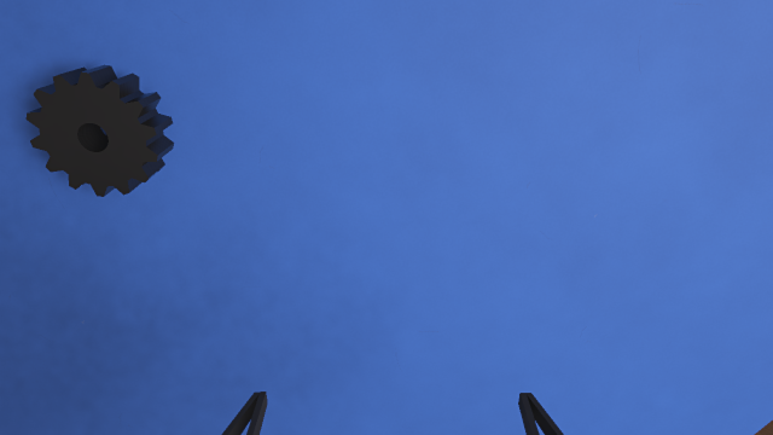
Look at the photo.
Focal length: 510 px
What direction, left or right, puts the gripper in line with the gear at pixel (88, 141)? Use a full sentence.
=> With the gripper as reference, the gear at pixel (88, 141) sits to the left.
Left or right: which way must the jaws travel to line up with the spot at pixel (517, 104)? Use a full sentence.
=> Horizontally, the spot at pixel (517, 104) is offset from the gripper to the right.
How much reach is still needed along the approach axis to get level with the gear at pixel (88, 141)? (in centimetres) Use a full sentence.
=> Only counting the approach direction, the gear at pixel (88, 141) is forward of the fingertip plane by 7.7 centimetres.
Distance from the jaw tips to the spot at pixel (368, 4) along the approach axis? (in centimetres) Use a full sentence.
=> In the gripper's forward direction, the gap from the tips to the spot at pixel (368, 4) measures 9.2 centimetres.
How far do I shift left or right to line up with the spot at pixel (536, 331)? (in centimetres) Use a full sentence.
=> Taken left-right from the claw, the spot at pixel (536, 331) is located 7.1 centimetres right.
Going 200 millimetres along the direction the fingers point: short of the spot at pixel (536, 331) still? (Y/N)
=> N
